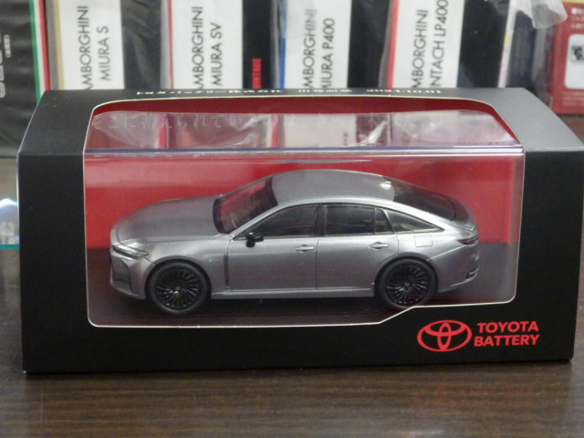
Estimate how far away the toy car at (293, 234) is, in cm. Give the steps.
Edge pixels: (109, 248), (478, 239)
True span ~ 11.7 cm
Span in pixels = sqrt((478 - 109)**2 + (248 - 239)**2) = 369 px
Focal length ~ 1200 px
Distance = focal length * true span / span in pixels = 1200 * 11.7 / 369 = 38.0 cm
